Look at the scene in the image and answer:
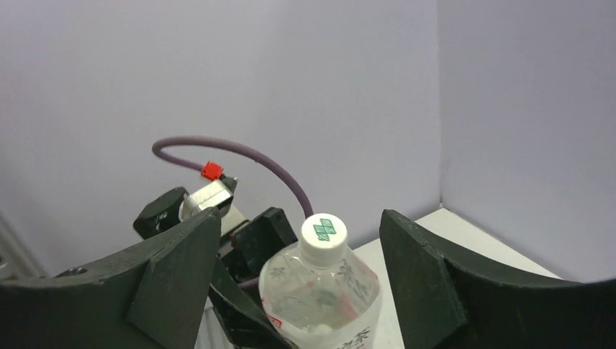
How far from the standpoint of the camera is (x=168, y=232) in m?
0.109

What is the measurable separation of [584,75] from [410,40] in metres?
0.357

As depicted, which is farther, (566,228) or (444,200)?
(444,200)

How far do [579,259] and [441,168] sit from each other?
0.399 meters

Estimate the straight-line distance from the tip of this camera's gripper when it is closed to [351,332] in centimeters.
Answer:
12.9

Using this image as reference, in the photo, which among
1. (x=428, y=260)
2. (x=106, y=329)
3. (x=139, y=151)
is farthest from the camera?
(x=139, y=151)

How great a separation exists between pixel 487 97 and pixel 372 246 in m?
0.496

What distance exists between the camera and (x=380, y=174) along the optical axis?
0.888 meters

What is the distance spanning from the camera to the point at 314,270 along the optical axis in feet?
0.686

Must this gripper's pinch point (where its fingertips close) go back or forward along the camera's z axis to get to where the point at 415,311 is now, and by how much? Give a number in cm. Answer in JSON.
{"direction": "back", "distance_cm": 4.8}

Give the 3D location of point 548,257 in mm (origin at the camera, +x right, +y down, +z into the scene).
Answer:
(572, 197, 734)

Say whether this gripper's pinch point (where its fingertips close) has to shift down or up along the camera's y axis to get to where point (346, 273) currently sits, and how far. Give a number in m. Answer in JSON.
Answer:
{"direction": "down", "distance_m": 0.050}

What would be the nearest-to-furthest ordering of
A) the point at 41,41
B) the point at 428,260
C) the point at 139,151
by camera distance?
the point at 428,260 < the point at 41,41 < the point at 139,151

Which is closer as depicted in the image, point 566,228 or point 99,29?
point 99,29

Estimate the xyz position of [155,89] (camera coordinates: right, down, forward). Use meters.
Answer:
(-0.286, -0.160, 0.596)

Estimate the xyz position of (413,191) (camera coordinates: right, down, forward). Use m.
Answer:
(0.331, 0.053, 0.964)

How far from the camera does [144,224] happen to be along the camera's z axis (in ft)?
1.157

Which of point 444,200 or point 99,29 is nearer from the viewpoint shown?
point 99,29

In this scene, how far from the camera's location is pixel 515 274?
73 millimetres

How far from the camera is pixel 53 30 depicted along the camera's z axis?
20.07 inches

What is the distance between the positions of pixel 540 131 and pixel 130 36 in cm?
82.0

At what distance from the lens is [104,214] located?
643mm

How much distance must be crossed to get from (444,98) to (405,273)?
85.7 cm

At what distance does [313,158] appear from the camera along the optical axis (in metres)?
0.784

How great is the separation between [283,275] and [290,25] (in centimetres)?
57.1

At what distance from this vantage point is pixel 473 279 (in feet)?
0.223

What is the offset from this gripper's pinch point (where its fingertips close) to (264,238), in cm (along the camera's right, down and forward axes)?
(-4.2, 5.3, 19.9)
